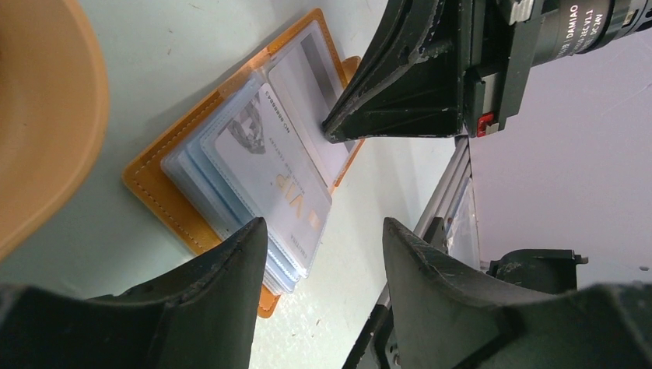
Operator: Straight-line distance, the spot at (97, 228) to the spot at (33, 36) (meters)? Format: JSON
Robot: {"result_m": 0.062}
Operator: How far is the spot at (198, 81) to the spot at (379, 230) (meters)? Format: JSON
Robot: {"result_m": 0.205}
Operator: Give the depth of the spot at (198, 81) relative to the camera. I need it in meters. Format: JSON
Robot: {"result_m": 0.147}
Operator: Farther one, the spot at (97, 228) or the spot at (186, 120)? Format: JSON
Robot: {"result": "spot at (186, 120)"}
